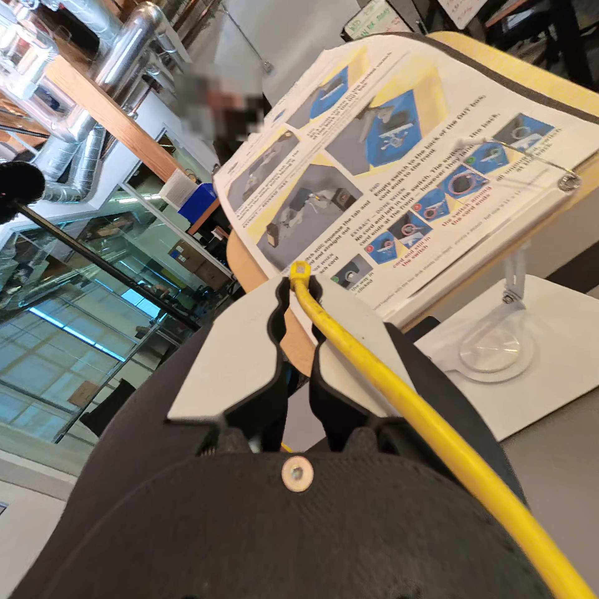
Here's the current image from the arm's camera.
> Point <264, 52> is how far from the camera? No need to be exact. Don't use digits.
Eleven feet
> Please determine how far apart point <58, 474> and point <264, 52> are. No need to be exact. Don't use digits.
Twenty-one feet
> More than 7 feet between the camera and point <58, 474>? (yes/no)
Yes
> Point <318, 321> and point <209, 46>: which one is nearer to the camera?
Point <318, 321>
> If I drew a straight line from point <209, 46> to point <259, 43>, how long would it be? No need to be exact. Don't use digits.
Two feet
